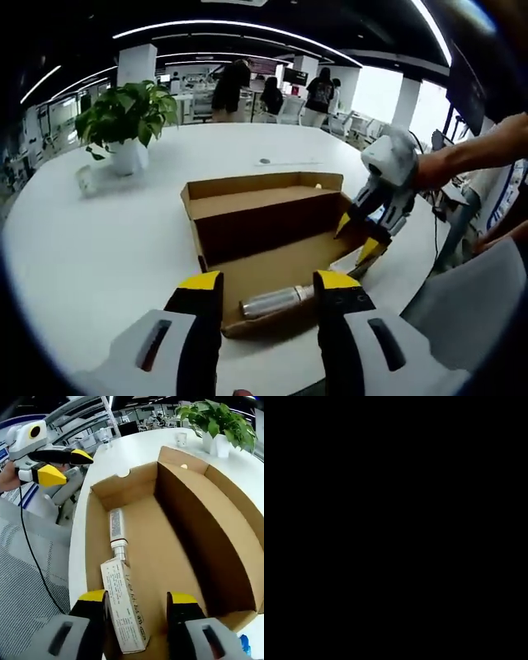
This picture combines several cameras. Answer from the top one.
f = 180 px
Say the depth of the silver tube at pixel 277,301. 20.5 cm
What distance separates the spot at 378,102 from the camera? 404.2 cm
Depth to the spot at 133,162, please. 42.1 cm
How far off is the spot at 386,272 from whoever took this picture? 28.7 cm
how far away is the spot at 261,297 from the camera in this shot 21.0 cm
